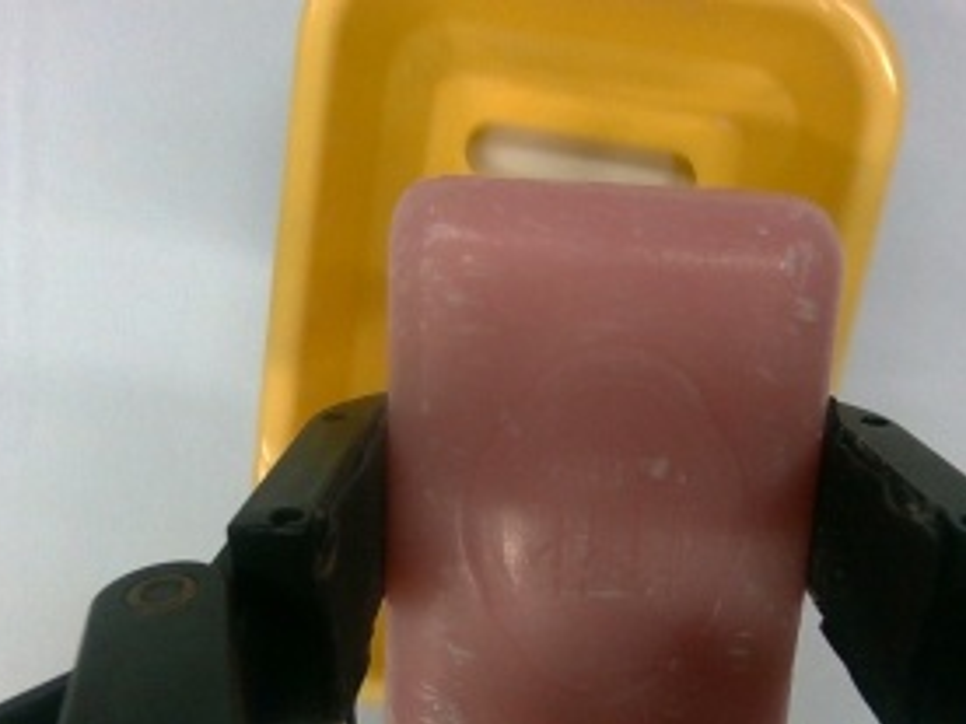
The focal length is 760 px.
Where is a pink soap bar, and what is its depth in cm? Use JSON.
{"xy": [614, 313], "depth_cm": 8.2}
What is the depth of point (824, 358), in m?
0.085
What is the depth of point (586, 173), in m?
0.141
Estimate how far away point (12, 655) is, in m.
0.178
